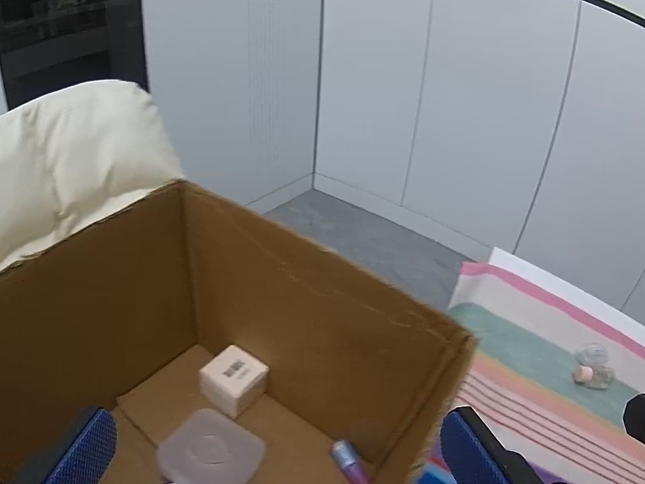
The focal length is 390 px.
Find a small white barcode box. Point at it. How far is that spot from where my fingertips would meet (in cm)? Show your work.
Where the fingertips would meet: at (275, 399), depth ≈ 13.1 cm
Small white barcode box: at (232, 380), depth ≈ 37.4 cm
Ahead = object depth − fingertip depth = 37.4 − 13.1 = 24.3 cm
Right of the fingertips ≈ -4.3 cm
Down from the fingertips ≈ 4.6 cm
Distance = √(ahead² + right² + down²) = √(24.3² + (-4.3)² + 4.6²) = 25.1 cm
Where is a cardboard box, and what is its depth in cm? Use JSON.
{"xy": [116, 317], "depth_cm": 33.4}
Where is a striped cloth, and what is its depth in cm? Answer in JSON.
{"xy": [568, 431], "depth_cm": 32.1}
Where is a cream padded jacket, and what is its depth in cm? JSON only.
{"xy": [39, 172], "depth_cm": 39.8}
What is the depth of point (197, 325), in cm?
44.2
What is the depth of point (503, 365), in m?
0.395
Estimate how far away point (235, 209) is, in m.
0.298
